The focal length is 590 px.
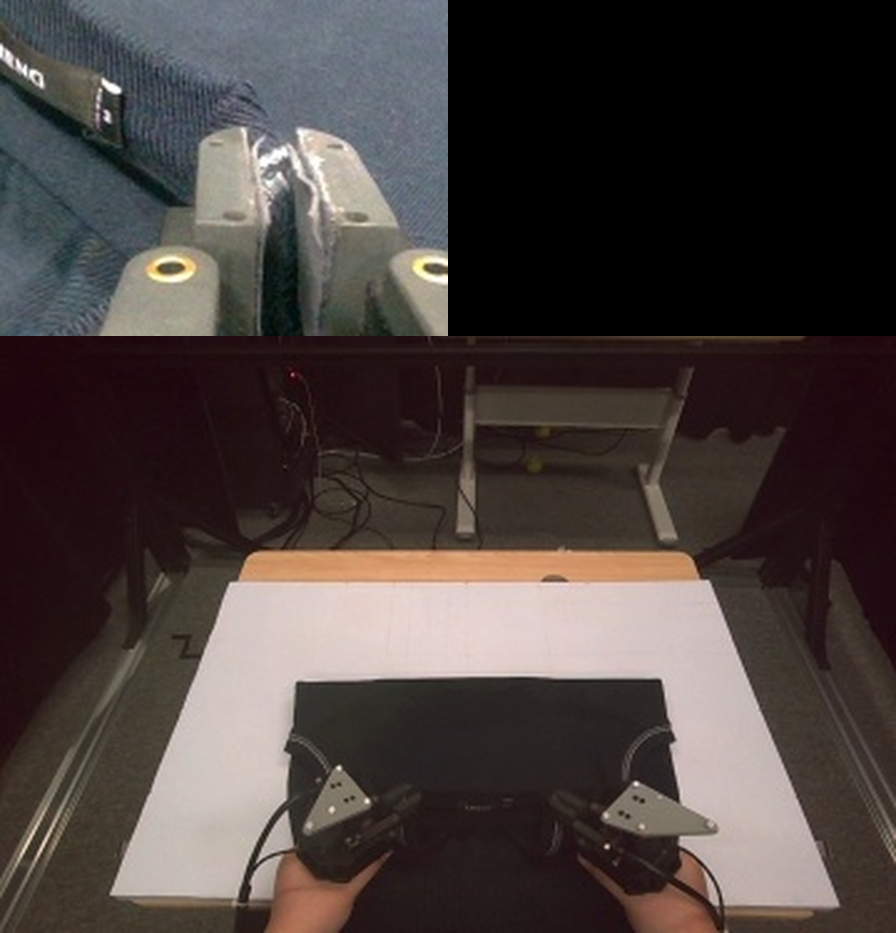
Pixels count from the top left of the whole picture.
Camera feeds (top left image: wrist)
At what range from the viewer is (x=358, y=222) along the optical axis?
0.265ft

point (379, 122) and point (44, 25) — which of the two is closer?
point (44, 25)

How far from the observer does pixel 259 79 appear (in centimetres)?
21.2

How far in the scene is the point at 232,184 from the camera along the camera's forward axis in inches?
3.48

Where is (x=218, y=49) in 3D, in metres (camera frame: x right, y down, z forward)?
(-0.002, -0.045, 0.224)

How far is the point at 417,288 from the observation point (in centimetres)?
6.8

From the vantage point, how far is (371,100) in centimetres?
20.5

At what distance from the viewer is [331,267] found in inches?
3.19

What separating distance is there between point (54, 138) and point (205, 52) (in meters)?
0.071

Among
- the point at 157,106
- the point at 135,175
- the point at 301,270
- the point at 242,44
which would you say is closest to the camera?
the point at 301,270

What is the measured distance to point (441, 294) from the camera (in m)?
0.067

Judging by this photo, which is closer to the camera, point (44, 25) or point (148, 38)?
point (44, 25)

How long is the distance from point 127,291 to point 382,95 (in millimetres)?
161

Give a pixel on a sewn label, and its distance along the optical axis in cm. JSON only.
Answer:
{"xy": [38, 63], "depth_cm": 16.2}

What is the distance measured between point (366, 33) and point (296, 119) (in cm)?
5.9

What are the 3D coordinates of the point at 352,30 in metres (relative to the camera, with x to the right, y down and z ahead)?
(0.051, -0.055, 0.232)

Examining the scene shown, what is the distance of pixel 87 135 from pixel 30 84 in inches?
0.86

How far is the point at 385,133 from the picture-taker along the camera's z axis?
194mm
